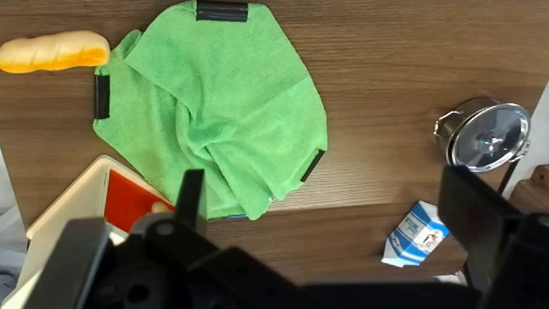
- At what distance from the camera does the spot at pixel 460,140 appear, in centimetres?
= 52.0
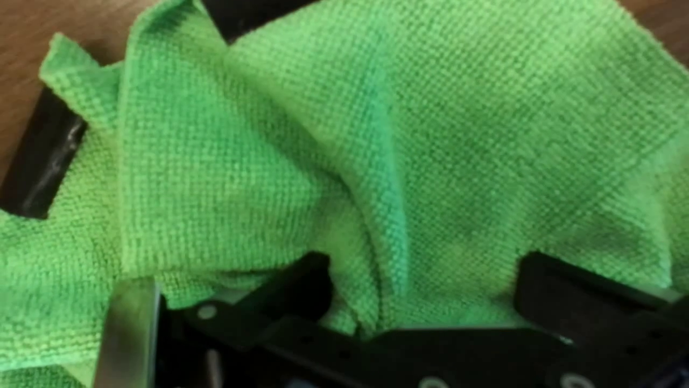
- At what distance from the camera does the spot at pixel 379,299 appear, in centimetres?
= 13.9
